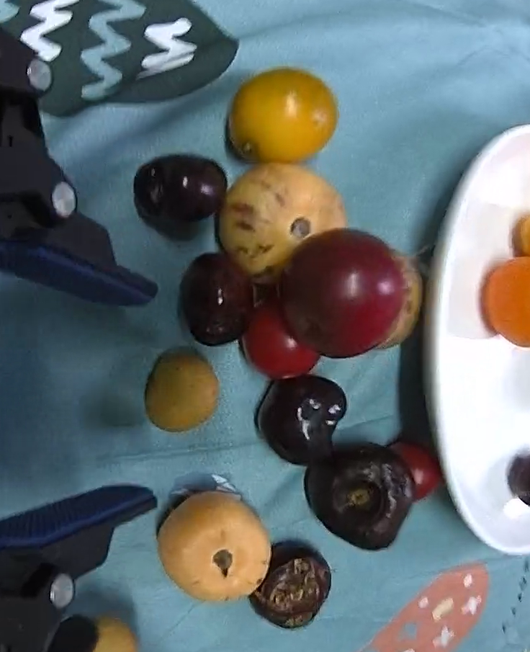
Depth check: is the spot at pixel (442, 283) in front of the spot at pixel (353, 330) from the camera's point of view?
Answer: No
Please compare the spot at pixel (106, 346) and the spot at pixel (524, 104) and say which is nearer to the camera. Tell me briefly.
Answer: The nearer one is the spot at pixel (106, 346).
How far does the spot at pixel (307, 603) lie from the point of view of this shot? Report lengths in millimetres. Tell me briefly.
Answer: Estimated at 170 millimeters.
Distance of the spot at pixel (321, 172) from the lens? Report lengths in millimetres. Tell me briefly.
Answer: About 180 millimeters from the camera.
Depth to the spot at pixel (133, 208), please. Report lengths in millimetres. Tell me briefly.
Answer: Around 152 millimeters.
